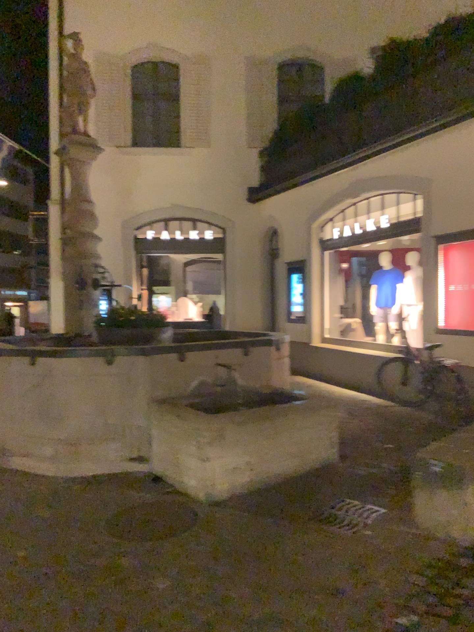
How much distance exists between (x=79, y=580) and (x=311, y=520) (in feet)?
5.04

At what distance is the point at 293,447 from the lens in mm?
4332

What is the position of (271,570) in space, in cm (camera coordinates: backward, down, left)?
(-296, 147, -20)

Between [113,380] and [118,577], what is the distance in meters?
2.02

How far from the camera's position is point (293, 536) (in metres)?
3.38

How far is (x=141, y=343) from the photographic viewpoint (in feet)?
15.6

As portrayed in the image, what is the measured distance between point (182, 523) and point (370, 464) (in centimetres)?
177

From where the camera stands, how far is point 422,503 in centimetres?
376

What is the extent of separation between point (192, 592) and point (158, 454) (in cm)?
160

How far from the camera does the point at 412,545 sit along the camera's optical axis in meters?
3.18

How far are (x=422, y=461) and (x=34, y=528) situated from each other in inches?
103

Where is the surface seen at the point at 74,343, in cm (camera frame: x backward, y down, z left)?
(-471, 30, 144)

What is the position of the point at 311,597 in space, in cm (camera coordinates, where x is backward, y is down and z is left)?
(-269, 147, -38)

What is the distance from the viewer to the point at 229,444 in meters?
4.02

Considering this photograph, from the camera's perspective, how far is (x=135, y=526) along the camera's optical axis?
3545 millimetres

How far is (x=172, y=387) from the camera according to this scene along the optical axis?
193 inches

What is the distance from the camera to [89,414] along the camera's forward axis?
4.68m
